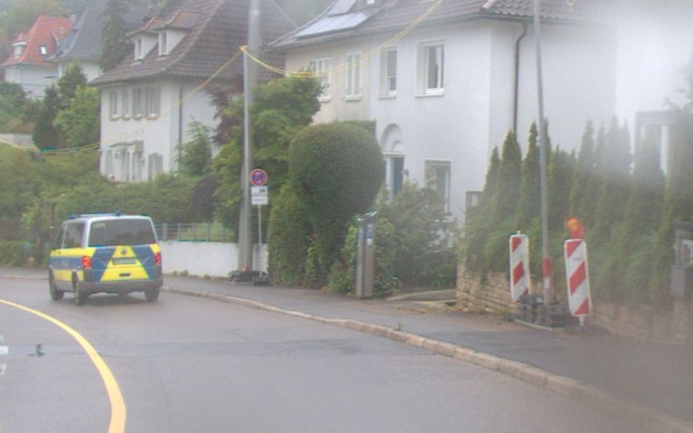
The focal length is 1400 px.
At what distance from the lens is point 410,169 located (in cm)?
3680

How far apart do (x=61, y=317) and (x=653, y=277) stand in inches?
782

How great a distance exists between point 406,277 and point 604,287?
12.9m

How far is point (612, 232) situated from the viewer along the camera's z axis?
64.1 ft

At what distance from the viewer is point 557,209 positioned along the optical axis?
21697 millimetres

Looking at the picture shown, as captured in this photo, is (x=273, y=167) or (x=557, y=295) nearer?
(x=557, y=295)

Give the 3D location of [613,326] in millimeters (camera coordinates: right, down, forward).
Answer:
(3660, 1445, 19025)

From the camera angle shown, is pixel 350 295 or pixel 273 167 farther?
pixel 273 167

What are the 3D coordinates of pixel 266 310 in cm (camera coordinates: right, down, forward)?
(-174, 198, 3148)

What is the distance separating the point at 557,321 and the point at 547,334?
0.80 feet

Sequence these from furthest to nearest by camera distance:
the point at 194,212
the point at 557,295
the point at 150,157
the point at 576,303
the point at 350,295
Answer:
the point at 150,157, the point at 194,212, the point at 350,295, the point at 557,295, the point at 576,303

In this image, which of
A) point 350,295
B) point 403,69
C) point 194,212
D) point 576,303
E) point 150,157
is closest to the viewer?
point 576,303

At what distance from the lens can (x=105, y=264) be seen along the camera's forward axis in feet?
106

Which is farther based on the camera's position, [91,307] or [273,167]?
[273,167]

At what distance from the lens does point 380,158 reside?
33098mm

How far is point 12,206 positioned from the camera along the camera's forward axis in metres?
63.1

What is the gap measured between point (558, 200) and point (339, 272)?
1187 cm

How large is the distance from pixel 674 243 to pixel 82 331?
15.2m

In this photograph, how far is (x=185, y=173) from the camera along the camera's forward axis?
2320 inches

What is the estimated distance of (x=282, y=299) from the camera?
3535 cm

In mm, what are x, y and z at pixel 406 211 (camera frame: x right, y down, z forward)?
(1363, -118, 31919)

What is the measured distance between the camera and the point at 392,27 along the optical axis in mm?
39071

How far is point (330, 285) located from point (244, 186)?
21.1ft
